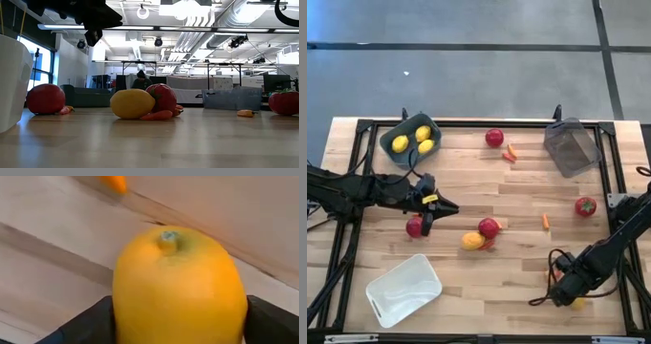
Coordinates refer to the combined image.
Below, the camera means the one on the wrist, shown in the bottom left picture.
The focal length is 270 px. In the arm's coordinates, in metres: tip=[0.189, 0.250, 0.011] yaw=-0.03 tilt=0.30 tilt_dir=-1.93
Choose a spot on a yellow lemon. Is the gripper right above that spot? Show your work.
Yellow lemon: at (179, 310)
Where the gripper would land: (185, 305)
Gap right in the picture ≈ -0.003 m
Gap up in the picture ≈ 0.019 m
Picture right, in the arm's axes = (cos(yaw), sin(yaw)) = (cos(-0.03), sin(-0.03)) = (1.000, -0.030)
Picture up, in the arm's axes = (-sin(yaw), cos(yaw)) = (0.030, 1.000)
Move = gap right × picture right + gap up × picture up = -0.003 × (1.000, -0.030) + 0.019 × (0.030, 1.000) = (-0.002, 0.019) m
Goal = tip + move = (0.189, 0.250) + (-0.002, 0.019) = (0.187, 0.269) m
Length of the move = √((-0.002)² + 0.019²) = 0.019 m
Lined up (within 0.02 m)? 0.019 < 0.02, so yes
